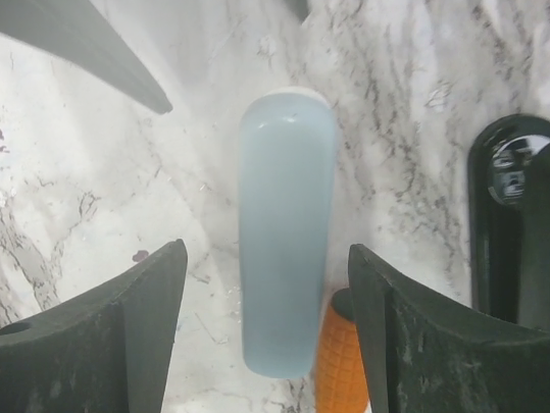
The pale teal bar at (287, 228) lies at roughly 4.8 in from the camera.
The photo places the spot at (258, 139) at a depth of 4.3 in.
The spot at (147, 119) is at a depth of 6.4 in.
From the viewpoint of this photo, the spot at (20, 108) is 6.5 in away.
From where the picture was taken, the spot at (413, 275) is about 6.8 in away.
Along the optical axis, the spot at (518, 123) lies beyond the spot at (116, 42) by 1.2 in.
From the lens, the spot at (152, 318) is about 4.5 in away.
